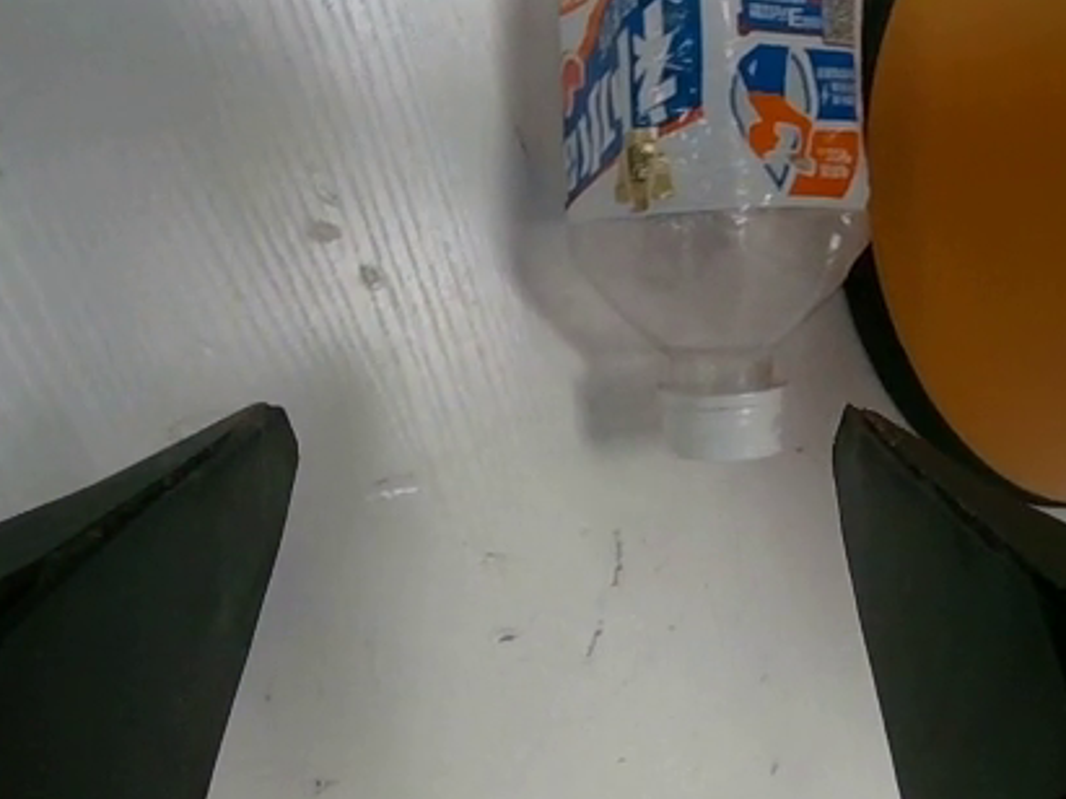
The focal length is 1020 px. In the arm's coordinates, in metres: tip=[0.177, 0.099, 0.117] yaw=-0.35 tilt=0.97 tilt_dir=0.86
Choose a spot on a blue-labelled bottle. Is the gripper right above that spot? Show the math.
Blue-labelled bottle: pixel (698, 71)
Where the gripper would land: (375, 383)
Offset right in the image ≈ 0.054 m
Offset up in the image ≈ 0.069 m
Image right, in the arm's axes = (cos(yaw), sin(yaw)) = (cos(-0.35), sin(-0.35)) = (0.939, -0.343)
Image up, in the arm's axes = (-sin(yaw), cos(yaw)) = (0.343, 0.939)
Move = offset right × image right + offset up × image up = 0.054 × (0.939, -0.343) + 0.069 × (0.343, 0.939) = (0.074, 0.046) m
Target = tip + move = (0.177, 0.099) + (0.074, 0.046) = (0.251, 0.145) m
Length of the move = √(0.074² + 0.046²) = 0.087 m
Lined up (within 0.02 m)? 0.087 ≥ 0.02, so no
